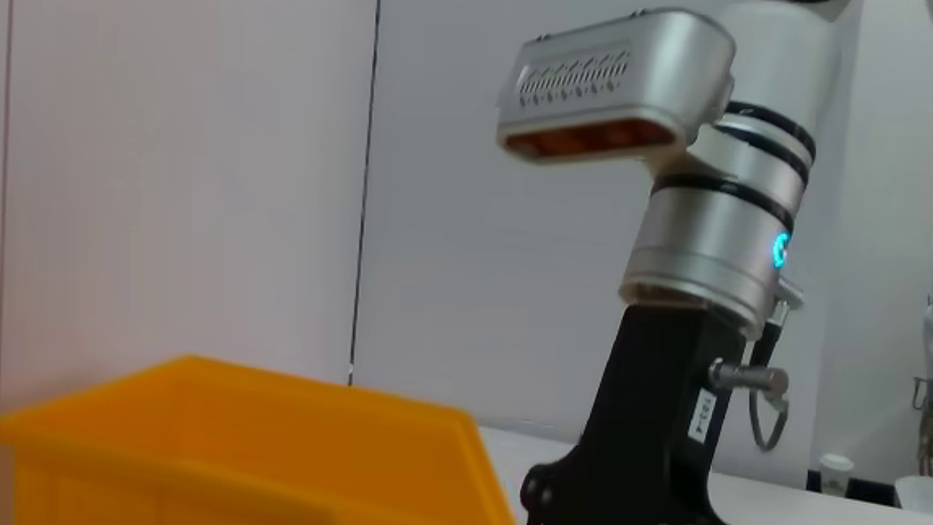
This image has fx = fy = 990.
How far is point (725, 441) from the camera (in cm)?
80.6
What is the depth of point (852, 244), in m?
2.505
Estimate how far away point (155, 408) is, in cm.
55.1
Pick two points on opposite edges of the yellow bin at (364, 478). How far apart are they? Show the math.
True size ≈ 22.4 cm
Opposite edges: (15, 466), (490, 466)
Apparent size = 490 − 15 = 475 px
